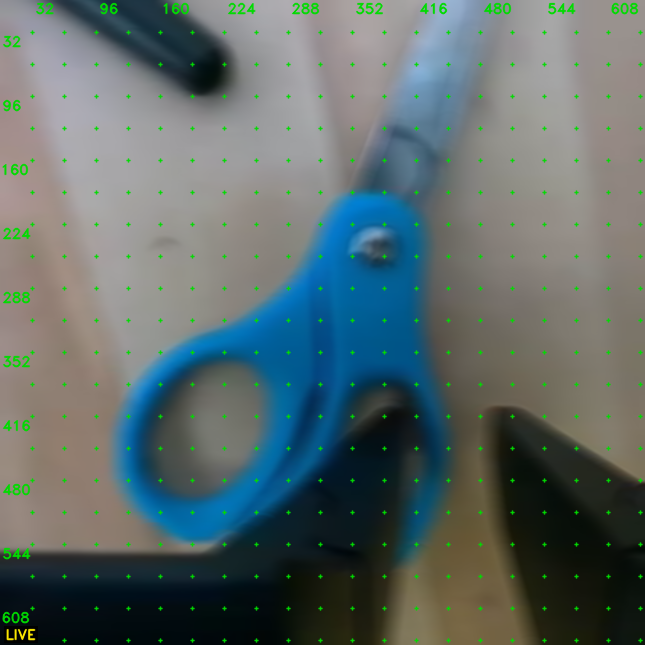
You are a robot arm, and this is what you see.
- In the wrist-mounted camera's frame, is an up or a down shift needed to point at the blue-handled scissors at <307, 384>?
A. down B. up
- B. up
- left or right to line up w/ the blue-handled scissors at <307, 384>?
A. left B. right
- A. left
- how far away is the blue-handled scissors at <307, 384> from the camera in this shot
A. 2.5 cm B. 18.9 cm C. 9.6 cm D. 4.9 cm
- C. 9.6 cm
